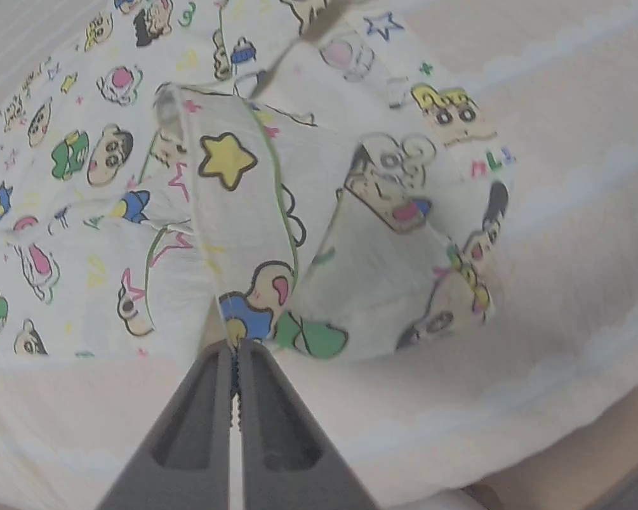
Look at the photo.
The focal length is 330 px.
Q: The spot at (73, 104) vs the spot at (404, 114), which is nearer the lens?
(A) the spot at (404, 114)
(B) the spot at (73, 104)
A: A
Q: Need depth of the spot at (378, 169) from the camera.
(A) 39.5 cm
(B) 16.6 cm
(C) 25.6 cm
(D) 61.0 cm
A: B
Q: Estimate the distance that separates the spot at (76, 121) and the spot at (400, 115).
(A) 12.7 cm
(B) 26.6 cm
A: B
